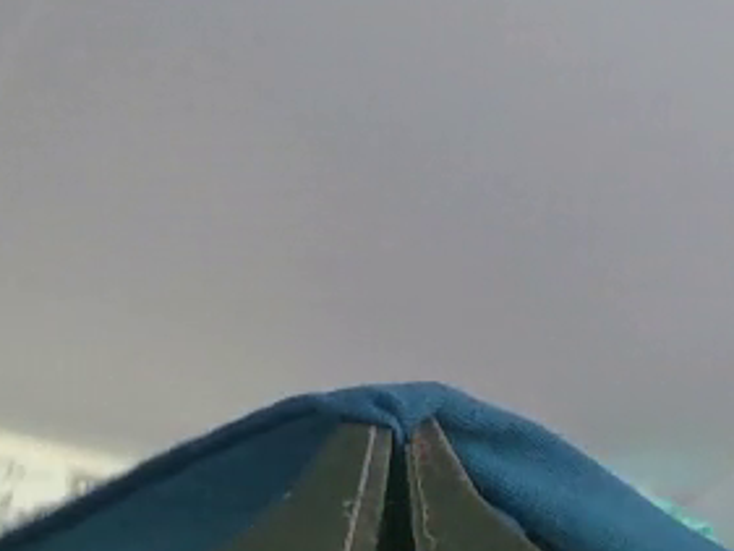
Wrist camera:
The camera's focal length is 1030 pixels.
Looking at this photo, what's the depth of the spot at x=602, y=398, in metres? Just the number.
0.892
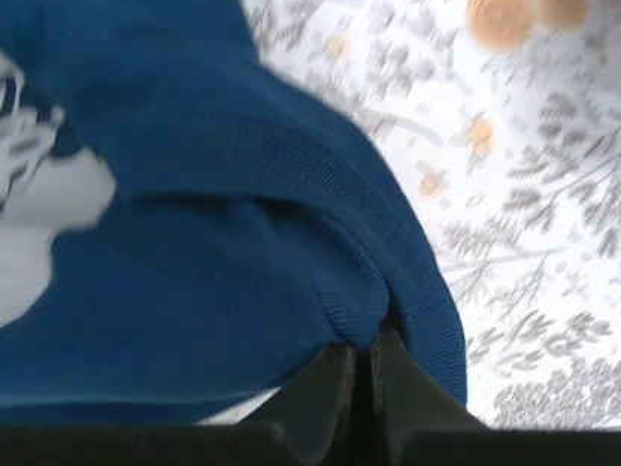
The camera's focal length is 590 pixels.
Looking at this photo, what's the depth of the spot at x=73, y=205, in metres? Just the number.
0.293
